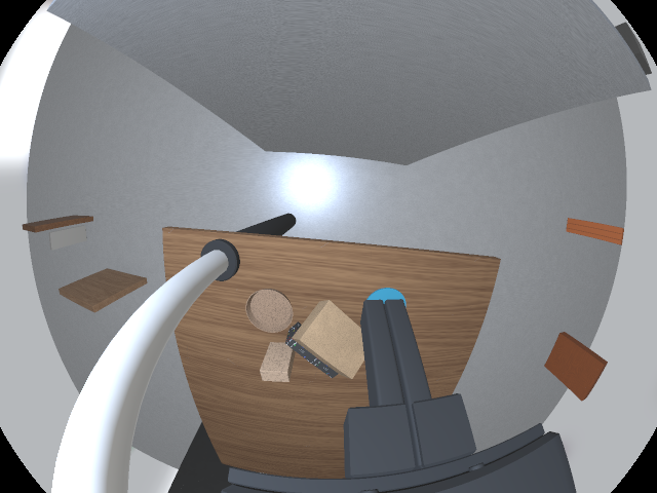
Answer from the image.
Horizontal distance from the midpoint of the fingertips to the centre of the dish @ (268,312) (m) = 0.232
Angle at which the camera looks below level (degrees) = 79
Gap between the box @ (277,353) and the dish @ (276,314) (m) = 0.040
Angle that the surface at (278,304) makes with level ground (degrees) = 0
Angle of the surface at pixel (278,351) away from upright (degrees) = 0
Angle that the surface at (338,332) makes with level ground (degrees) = 39
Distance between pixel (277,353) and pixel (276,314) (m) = 0.088
